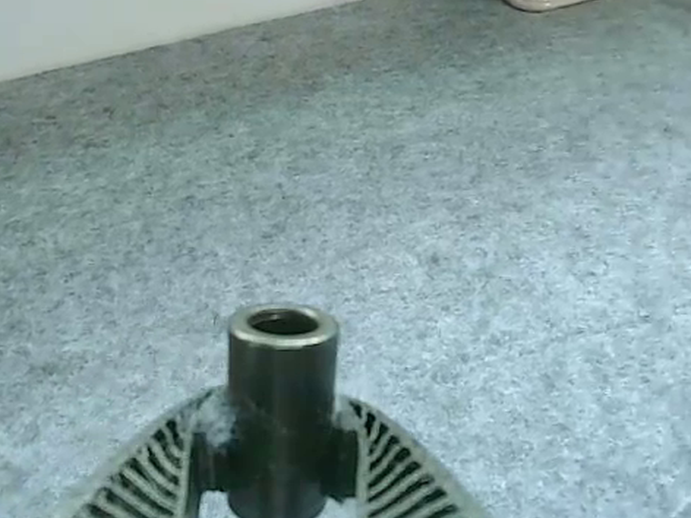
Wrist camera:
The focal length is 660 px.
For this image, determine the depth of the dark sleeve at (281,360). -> about 10.0 cm
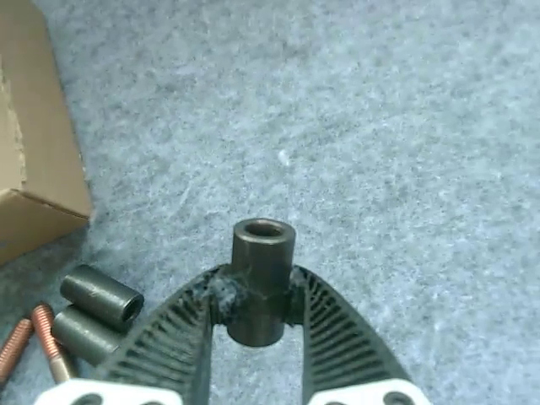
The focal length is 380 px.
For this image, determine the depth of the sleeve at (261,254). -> about 10.2 cm
